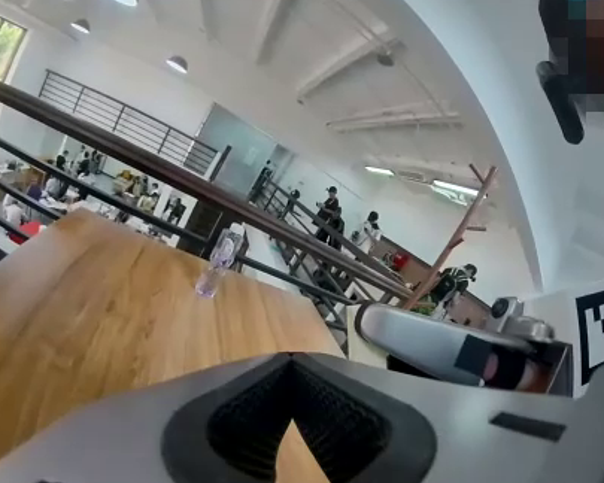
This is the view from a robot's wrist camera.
Q1. So how far is the spot at (124, 303) from the spot at (146, 63) in centimeters?
A1. roughly 654.3 centimetres

Q2. Need depth of the spot at (469, 106) from the camera. Answer in centimeters.
A2. roughly 100.3 centimetres

Q3. In this picture, how far from the camera is the spot at (313, 337) in centimeters?
A3. roughly 74.2 centimetres

Q4. What's the z-distance of the spot at (372, 130) from the camera in centimeters?
A4. roughly 485.0 centimetres

Q5. Looking at this photo, what's the depth of the spot at (145, 243) in centimeters?
A5. roughly 62.9 centimetres

